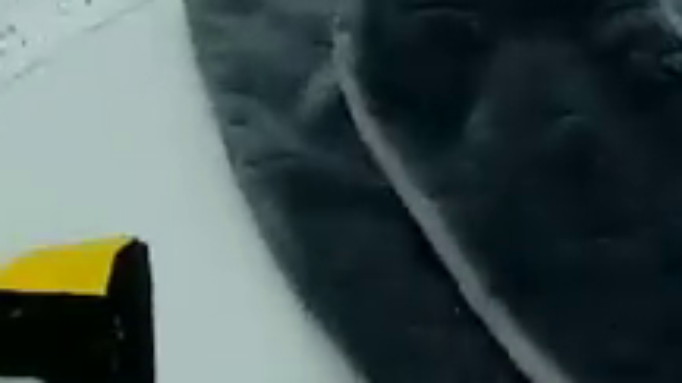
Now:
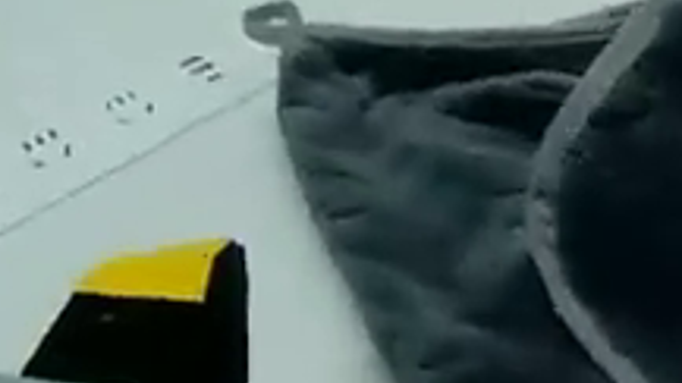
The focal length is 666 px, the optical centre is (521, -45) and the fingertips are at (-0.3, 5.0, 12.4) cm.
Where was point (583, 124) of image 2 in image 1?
out of view
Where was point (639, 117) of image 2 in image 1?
out of view
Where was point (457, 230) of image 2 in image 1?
[309, 72]
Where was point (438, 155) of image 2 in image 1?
[308, 21]
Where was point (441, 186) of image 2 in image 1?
[303, 41]
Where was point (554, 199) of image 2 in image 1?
[352, 29]
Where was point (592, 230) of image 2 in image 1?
[380, 58]
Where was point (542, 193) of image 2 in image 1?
[343, 25]
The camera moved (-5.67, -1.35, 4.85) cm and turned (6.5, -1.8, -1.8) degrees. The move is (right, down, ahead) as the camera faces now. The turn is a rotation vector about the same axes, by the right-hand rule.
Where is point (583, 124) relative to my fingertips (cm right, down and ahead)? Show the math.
Same point in image 1: out of view, so can't triangulate
Depth ~ 15.9 cm
Right of the camera = (x - centre x) * depth / focal length = (583 - 521) * 15.9 / 666 = 1.5 cm
Down from the camera = (y - centre y) * depth / focal length = (124 - (-45)) * 15.9 / 666 = 4.0 cm
From the fingertips = (right, down, depth) - fingertips = (1.5, 4.0, 15.9) - (-0.3, 5.0, 12.4) = (1.8, -1.0, 3.5) cm
If I closed now, would that point be between the fingertips? no
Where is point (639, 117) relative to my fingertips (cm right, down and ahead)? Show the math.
Same point in image 1: out of view, so can't triangulate
Depth ~ 15.6 cm
Right of the camera ~ 2.9 cm
Down from the camera ~ 3.9 cm
From the fingertips = (right, down, depth) - fingertips = (2.9, 3.9, 15.6) - (-0.3, 5.0, 12.4) = (3.2, -1.1, 3.2) cm
If I closed now, would that point be between the fingertips? no
